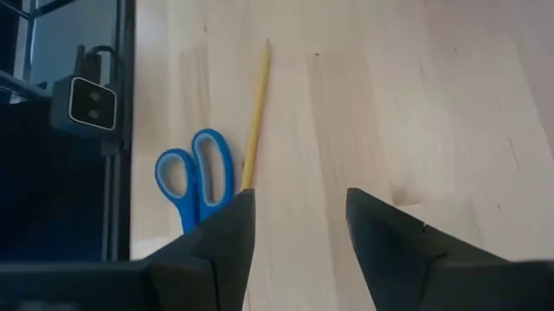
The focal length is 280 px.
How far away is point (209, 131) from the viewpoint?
0.237m

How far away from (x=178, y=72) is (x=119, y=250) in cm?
17.7

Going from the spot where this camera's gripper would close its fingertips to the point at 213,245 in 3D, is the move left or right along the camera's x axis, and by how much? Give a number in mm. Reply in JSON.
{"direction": "left", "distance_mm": 25}

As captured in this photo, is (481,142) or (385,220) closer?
(385,220)

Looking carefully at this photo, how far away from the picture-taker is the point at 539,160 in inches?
6.71

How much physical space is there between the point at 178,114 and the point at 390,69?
19.0 cm

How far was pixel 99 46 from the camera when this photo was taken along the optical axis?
0.301m

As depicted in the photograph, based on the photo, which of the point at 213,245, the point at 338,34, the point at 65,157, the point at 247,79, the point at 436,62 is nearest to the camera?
the point at 213,245

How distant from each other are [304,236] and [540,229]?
5.63 inches

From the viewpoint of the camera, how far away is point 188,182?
238 millimetres

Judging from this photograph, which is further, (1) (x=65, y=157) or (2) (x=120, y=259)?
(1) (x=65, y=157)

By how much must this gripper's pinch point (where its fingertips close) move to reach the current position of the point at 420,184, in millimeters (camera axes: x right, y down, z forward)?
(86, 2, 80)

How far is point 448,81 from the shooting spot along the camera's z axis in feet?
0.640

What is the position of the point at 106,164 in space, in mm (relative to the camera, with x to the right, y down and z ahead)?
(-172, 10, 283)

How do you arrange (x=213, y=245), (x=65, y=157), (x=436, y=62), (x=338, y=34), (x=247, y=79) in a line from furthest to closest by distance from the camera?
(x=65, y=157) → (x=247, y=79) → (x=338, y=34) → (x=436, y=62) → (x=213, y=245)

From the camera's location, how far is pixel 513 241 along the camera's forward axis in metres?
0.167

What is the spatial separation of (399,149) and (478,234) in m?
0.071

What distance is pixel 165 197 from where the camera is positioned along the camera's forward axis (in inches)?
10.08

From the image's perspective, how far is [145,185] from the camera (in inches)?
10.48

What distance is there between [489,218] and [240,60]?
0.223 metres

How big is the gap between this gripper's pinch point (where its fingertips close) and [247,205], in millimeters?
29

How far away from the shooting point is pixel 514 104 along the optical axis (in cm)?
18.0

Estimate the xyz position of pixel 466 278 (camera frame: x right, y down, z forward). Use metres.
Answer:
(0.032, 0.021, 0.047)

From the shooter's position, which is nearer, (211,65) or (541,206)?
(541,206)

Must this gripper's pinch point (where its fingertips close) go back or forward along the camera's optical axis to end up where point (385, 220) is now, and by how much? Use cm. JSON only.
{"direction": "back", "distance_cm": 3.4}

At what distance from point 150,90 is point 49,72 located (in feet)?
5.801

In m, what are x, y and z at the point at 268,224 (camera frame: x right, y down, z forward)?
(-0.007, 0.054, 0.219)
